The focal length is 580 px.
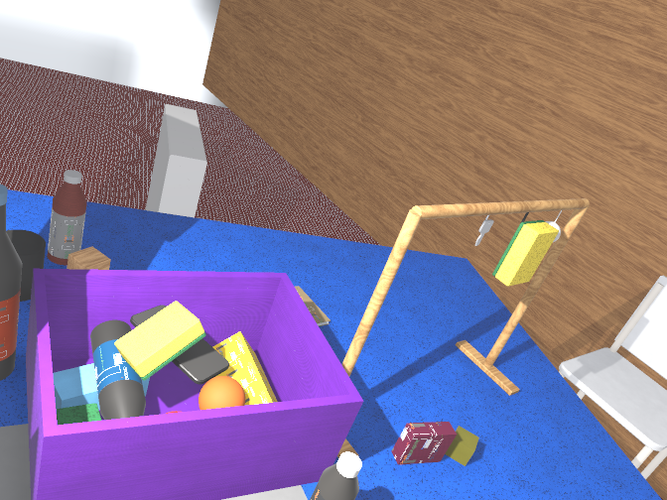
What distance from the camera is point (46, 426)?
0.599 metres

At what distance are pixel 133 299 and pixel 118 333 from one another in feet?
0.222

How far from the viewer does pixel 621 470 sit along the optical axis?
3.698 feet

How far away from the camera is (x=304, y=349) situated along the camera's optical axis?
3.006 feet

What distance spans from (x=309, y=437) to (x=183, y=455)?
0.175m

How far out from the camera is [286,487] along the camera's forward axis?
0.840m

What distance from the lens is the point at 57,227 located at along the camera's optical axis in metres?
1.059

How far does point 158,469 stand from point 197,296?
12.21 inches

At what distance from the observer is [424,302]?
143.1cm

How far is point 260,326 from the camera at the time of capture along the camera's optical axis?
1041 mm

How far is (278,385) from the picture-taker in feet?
3.248

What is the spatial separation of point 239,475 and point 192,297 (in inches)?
11.71

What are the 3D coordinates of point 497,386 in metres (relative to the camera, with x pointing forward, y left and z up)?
(1.230, -0.344, -0.287)

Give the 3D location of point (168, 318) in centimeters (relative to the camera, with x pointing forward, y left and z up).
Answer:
(80.7, 23.3, -9.7)

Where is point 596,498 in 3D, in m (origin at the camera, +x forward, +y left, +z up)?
(1.038, -0.461, -0.438)

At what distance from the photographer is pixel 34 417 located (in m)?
0.699

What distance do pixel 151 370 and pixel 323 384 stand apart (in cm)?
25.1

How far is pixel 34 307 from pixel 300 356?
397 millimetres
